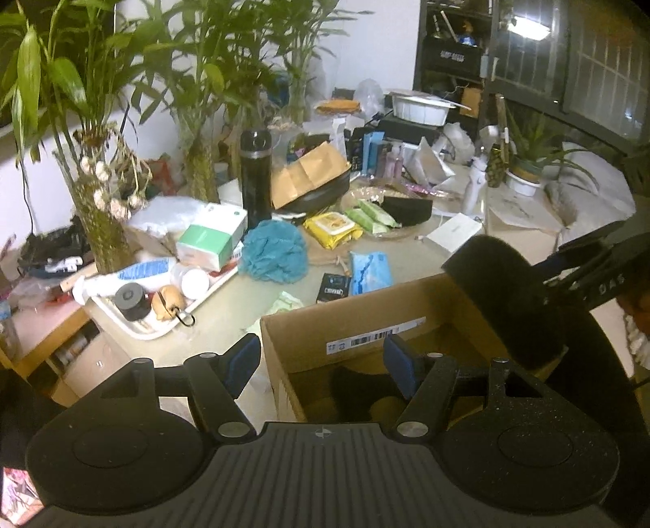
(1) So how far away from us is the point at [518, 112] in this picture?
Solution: Somewhere near 155.7 cm.
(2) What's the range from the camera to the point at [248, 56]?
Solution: Close to 61.5 cm.
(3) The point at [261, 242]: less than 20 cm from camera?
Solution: No
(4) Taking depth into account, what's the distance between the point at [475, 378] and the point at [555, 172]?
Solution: ~217.5 cm
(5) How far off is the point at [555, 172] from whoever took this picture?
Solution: Maybe 148.8 cm.
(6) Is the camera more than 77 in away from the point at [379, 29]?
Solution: No
